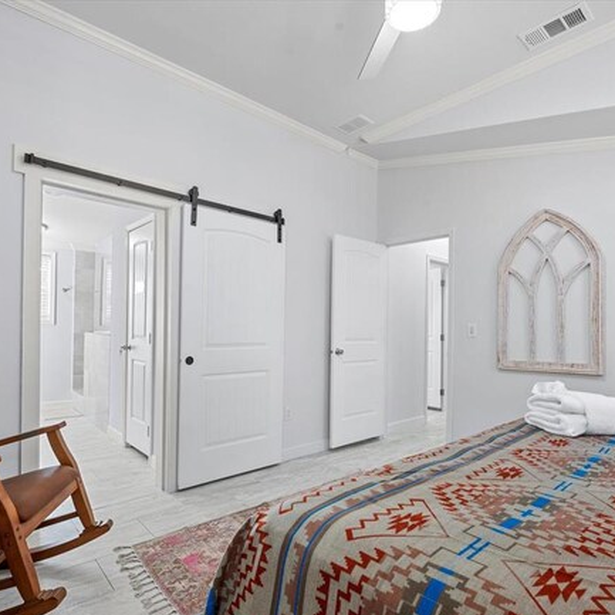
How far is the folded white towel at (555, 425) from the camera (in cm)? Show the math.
Opposite edges: (525, 421), (587, 426)
Real size ≈ 26.3 cm
Size in pixels = √((587 - 525)² + (426 - 421)²) = 62 px
Focal length ≈ 450 px
Depth = focal length · real size / size in pixels = 450 · 26.3 / 62 = 190.9 cm
